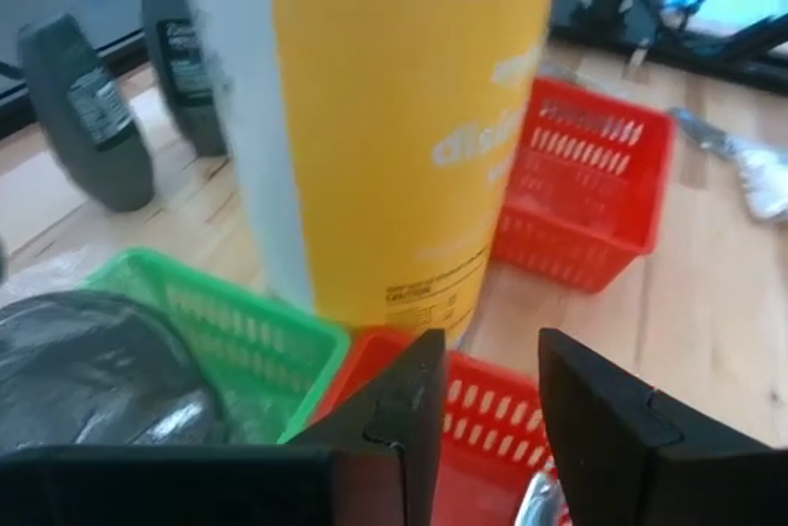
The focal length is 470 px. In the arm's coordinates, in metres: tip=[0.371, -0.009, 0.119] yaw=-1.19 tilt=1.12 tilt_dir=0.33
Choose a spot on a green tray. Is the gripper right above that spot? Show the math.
Green tray: pixel (269, 351)
Going straight down, the gripper lands at: (448, 524)
Error right in the image ≈ -0.086 m
Error up in the image ≈ 0.061 m
Image right, in the arm's axes = (cos(yaw), sin(yaw)) = (cos(-1.19), sin(-1.19)) = (0.372, -0.928)
Image up, in the arm's axes = (-sin(yaw), cos(yaw)) = (0.928, 0.372)
Move = error right × image right + error up × image up = -0.086 × (0.372, -0.928) + 0.061 × (0.928, 0.372) = (0.025, 0.103) m
Goal = tip + move = (0.371, -0.009) + (0.025, 0.103) = (0.396, 0.094) m
Length of the move = √(0.025² + 0.103²) = 0.106 m
Lined up (within 0.02 m)? 0.106 ≥ 0.02, so no
